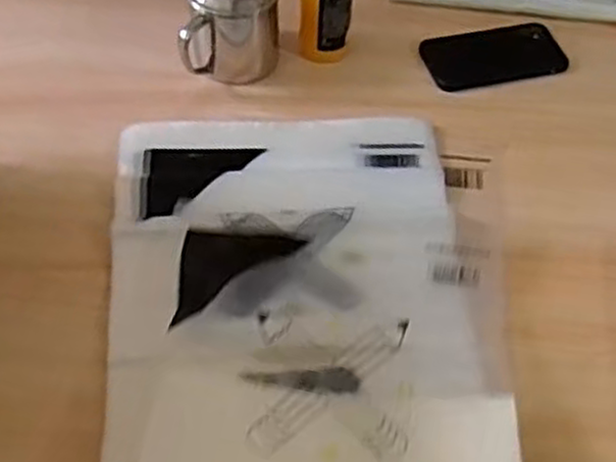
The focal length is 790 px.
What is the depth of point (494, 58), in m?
0.832
